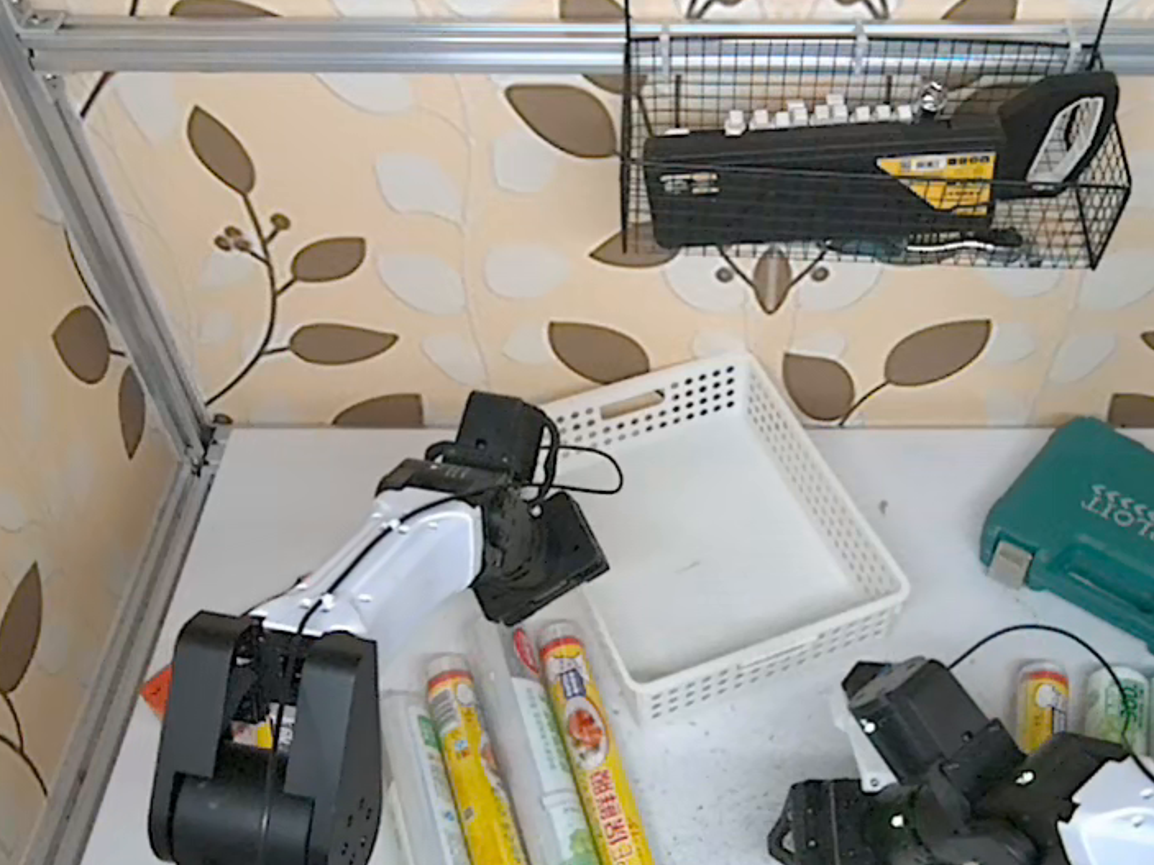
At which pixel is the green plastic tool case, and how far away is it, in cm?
(1149, 550), 107.3 cm
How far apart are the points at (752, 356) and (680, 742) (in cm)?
39.8
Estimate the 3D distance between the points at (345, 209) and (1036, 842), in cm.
79.5
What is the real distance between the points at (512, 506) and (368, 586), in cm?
16.6
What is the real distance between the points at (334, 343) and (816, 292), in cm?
47.0
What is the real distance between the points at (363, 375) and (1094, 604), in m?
0.733
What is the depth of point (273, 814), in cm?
55.8
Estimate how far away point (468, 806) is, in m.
0.934
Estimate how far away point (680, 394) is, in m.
1.183
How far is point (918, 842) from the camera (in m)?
0.752
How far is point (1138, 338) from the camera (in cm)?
118.1
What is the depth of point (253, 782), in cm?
56.8
